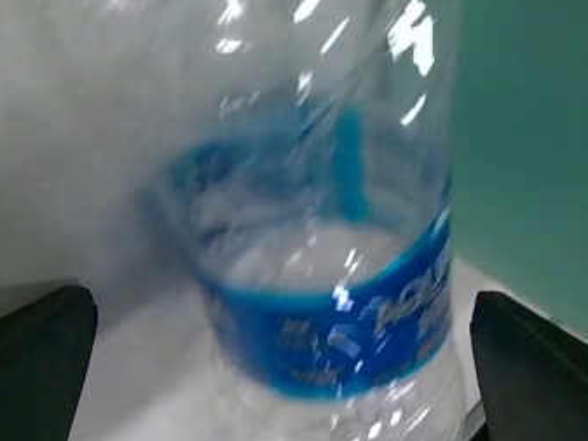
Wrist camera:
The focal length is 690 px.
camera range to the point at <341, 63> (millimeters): 178
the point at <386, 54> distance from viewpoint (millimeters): 184
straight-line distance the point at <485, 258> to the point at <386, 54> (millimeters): 67
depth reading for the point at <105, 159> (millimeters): 137
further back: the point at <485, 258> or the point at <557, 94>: point at <485, 258>
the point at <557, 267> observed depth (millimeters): 181
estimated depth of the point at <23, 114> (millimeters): 119
